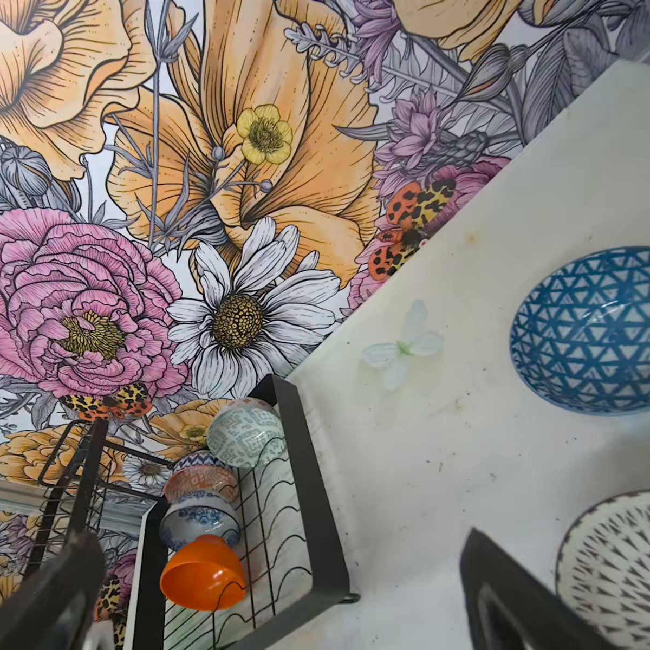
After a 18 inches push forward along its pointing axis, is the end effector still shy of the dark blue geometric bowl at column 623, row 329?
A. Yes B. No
B

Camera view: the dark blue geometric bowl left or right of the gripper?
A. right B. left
A

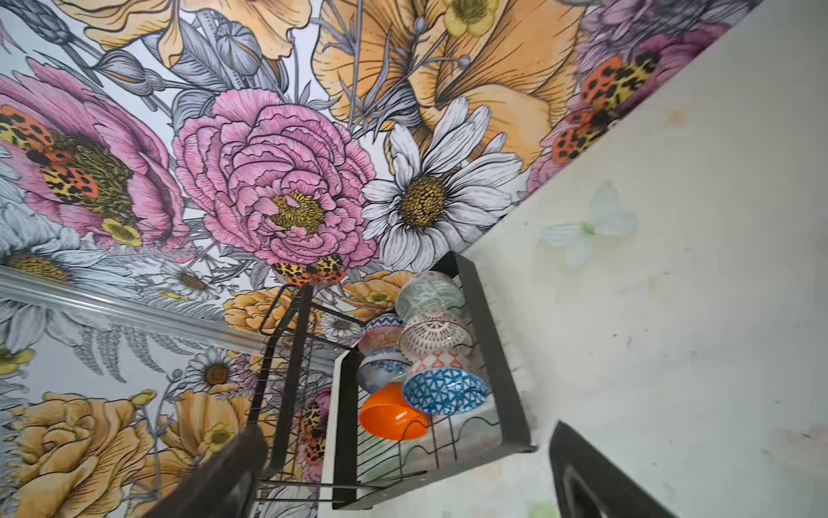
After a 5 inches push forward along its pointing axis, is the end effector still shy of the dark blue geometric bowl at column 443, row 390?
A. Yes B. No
A

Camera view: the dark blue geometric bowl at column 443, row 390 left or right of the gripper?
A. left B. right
B

